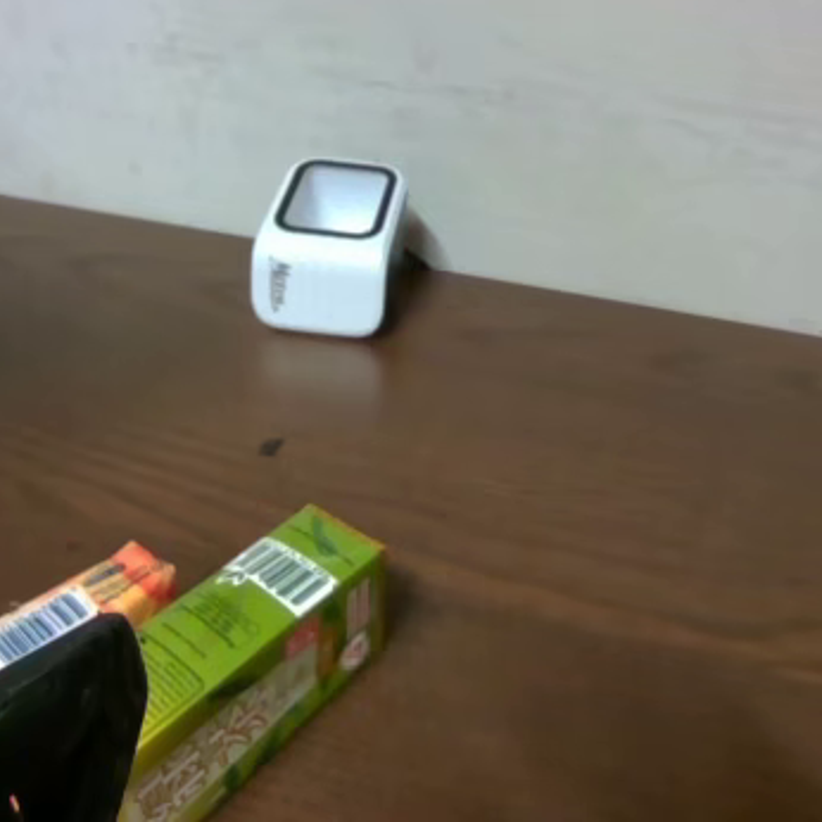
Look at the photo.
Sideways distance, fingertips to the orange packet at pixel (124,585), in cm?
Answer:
left: 12.4
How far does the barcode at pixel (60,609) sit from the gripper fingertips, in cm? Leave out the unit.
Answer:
19.3
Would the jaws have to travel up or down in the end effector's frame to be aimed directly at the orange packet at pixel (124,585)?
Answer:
down
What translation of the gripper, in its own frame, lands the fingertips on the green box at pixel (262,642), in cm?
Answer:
left: 7.5, then down: 9.0, then forward: 10.3
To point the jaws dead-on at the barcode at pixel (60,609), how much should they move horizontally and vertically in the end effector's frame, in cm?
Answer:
left: 13.6, then down: 8.3
